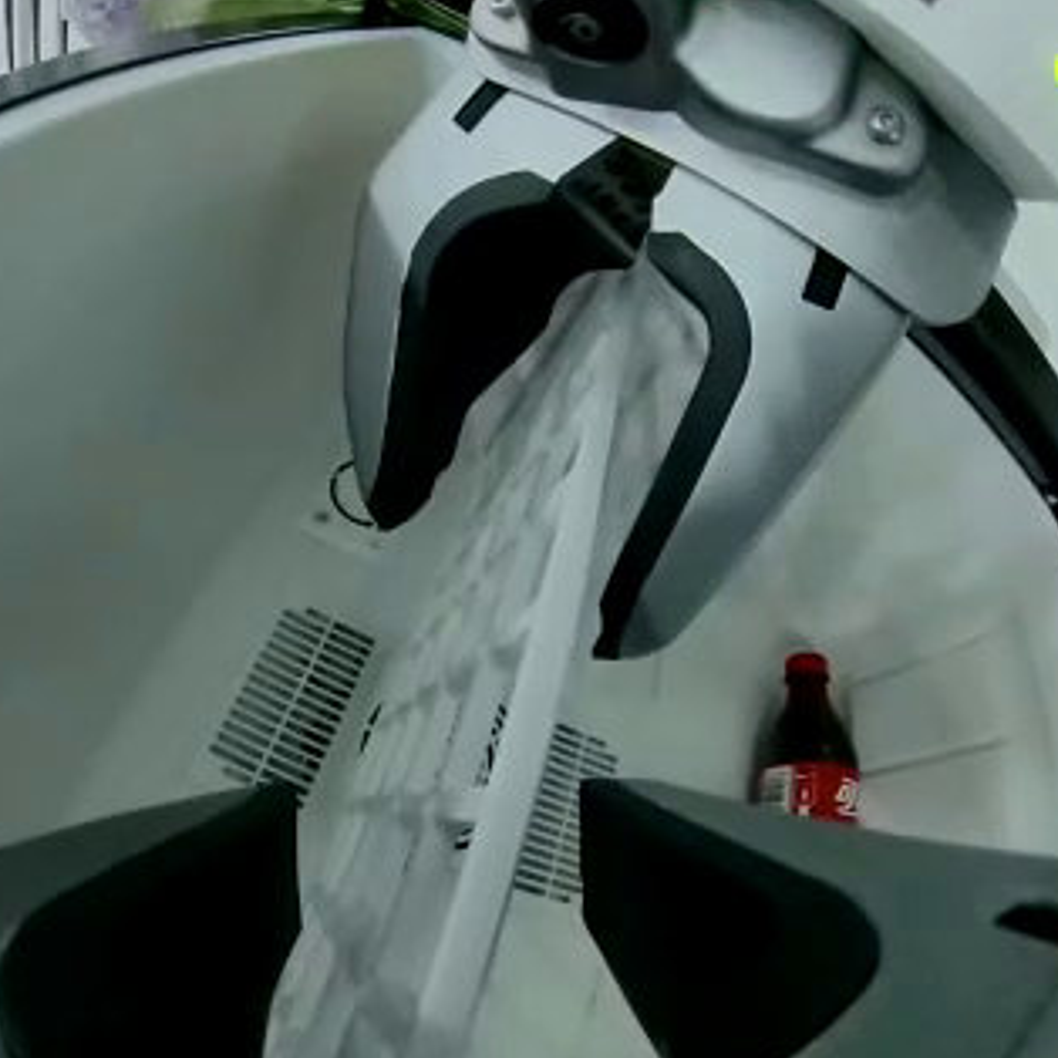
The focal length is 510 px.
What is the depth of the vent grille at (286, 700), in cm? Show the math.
Actual size ≈ 4.8 cm
Endpoints: (243, 679), (337, 726)
Size in pixels = √((337 - 243)² + (726 - 679)²) = 105 px
Depth = focal length × actual size / size in pixels = 510 × 4.8 / 105 = 23.3 cm
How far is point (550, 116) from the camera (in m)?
0.077
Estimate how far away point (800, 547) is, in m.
0.288
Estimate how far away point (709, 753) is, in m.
0.281
